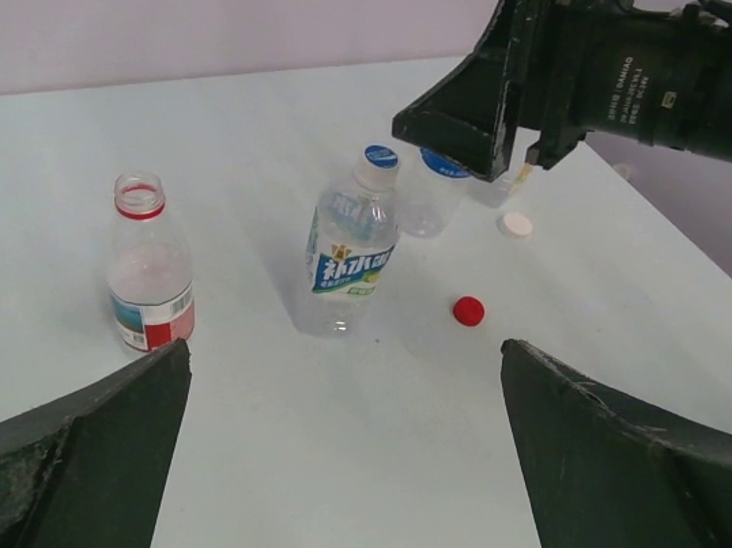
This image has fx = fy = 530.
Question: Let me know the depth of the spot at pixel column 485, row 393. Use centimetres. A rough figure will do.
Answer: 51

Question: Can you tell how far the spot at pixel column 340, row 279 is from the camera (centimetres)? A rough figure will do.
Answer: 43

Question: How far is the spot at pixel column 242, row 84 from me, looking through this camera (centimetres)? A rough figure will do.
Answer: 72

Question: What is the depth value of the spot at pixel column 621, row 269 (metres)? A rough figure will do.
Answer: 0.68

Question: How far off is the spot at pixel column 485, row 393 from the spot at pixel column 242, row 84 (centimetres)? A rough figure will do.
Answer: 51

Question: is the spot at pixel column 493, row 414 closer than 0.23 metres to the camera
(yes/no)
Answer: no

